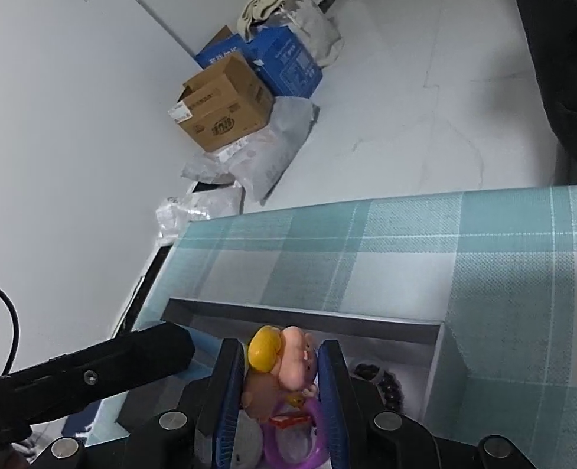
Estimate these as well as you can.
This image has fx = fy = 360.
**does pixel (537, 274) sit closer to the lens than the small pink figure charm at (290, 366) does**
No.

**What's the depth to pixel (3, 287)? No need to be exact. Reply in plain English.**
That's 31 inches.

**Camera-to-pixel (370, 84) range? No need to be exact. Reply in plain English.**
The camera is 46 inches from pixel (370, 84).

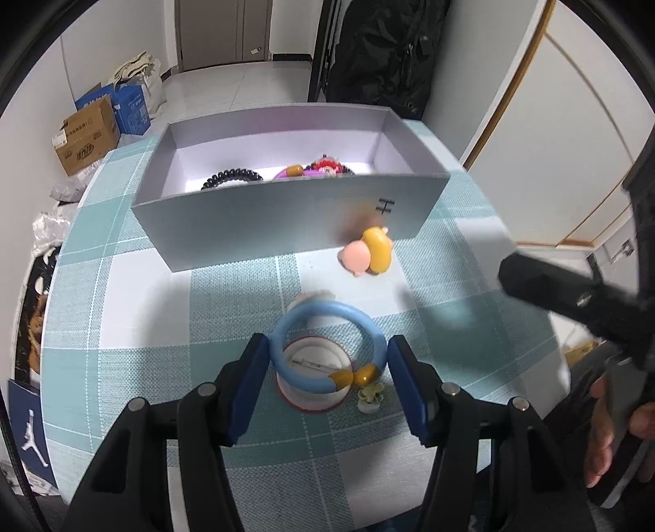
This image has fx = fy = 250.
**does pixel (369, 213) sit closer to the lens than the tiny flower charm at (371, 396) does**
No.

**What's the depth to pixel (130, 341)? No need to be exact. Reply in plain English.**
That's 5 inches.

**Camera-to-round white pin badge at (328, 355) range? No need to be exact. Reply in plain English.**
The camera is 5 inches from the round white pin badge at (328, 355).

